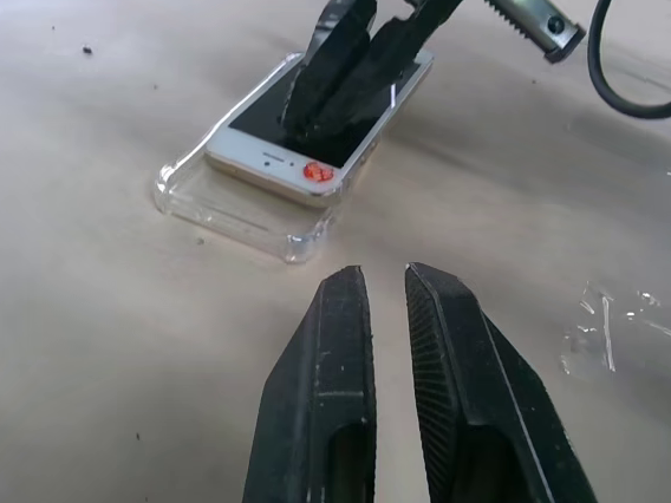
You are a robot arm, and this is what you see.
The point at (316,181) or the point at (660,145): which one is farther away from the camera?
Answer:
the point at (660,145)
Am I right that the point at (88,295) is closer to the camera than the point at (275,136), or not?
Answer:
yes
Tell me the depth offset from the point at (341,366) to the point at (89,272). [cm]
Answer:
6.6 centimetres
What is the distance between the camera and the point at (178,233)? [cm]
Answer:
14.8 centimetres
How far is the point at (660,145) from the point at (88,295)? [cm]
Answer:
27.1 centimetres
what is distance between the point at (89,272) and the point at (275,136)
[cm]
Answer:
8.2 centimetres
